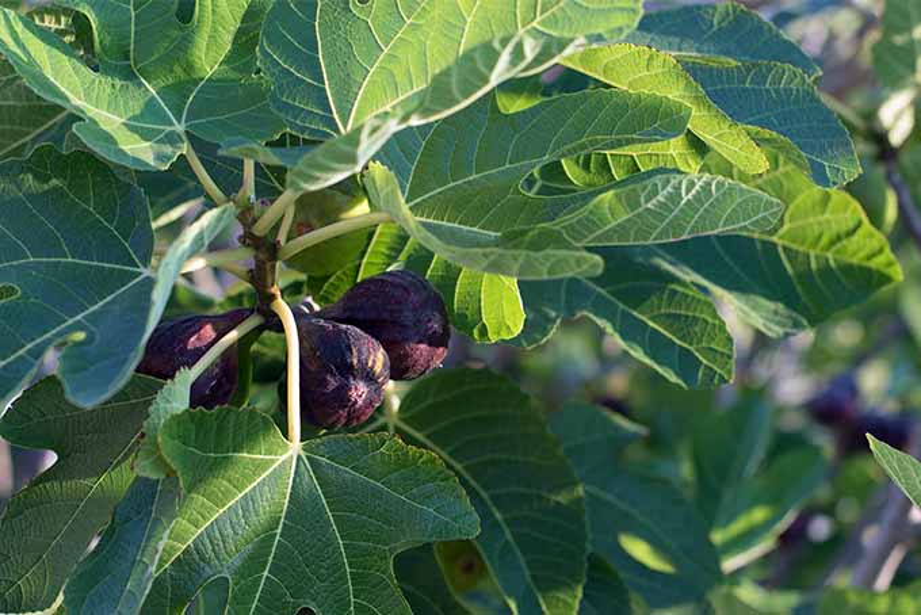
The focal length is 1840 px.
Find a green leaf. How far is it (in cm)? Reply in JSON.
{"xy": [788, 264], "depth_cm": 87.8}
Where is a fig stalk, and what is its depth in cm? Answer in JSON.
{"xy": [291, 369], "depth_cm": 68.5}
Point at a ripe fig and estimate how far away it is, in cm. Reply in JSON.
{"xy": [398, 320], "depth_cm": 70.9}
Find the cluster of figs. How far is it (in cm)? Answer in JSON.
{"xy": [327, 344], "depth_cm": 69.5}
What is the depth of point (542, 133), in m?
0.698
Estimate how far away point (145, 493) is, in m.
0.694
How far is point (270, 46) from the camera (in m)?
0.691
